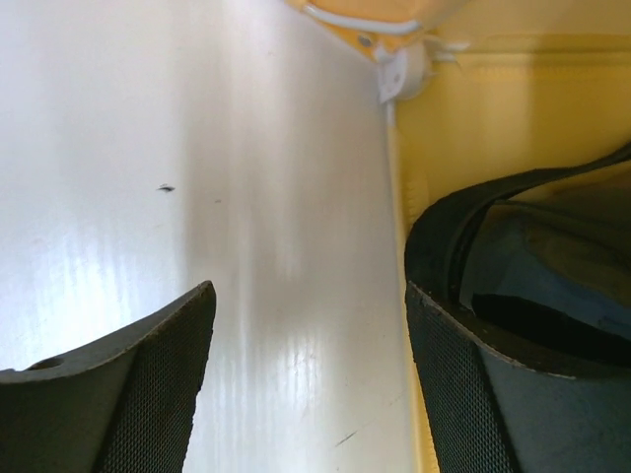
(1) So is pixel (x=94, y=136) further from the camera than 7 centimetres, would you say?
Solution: yes
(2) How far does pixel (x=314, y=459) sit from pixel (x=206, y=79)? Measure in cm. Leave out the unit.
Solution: 17.8
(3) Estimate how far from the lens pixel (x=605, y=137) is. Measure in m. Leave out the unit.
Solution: 0.206
